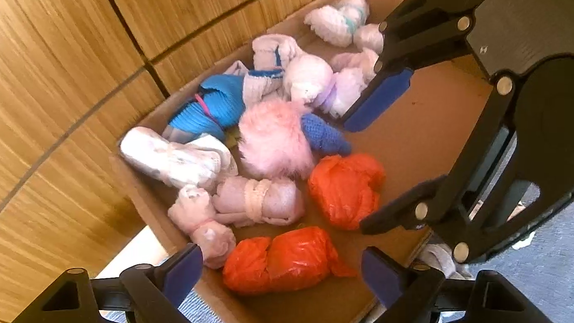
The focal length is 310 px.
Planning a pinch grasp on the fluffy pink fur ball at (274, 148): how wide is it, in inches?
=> 1.7 in
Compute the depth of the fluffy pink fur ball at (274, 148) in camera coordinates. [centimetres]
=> 21.0 cm
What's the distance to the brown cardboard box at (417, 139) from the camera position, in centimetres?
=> 23.4 cm
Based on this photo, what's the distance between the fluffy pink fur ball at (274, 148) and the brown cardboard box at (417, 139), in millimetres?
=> 119 mm
